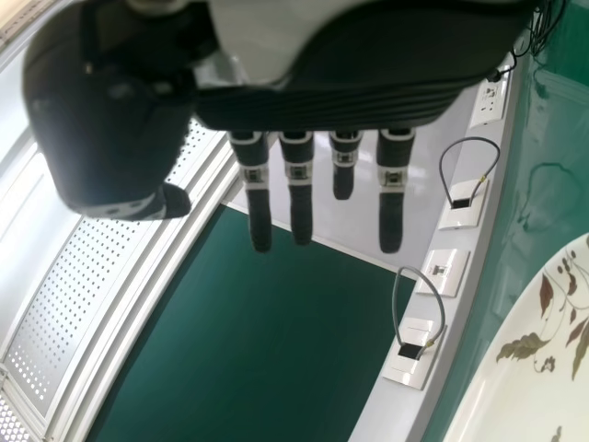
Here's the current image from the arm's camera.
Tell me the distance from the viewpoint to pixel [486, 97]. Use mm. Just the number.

856

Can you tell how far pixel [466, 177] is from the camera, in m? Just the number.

0.727

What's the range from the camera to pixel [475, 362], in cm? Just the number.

42.8

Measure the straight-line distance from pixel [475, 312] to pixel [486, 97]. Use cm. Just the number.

62.9

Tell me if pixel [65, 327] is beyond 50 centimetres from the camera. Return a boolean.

true

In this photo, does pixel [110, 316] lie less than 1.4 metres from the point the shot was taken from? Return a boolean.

true

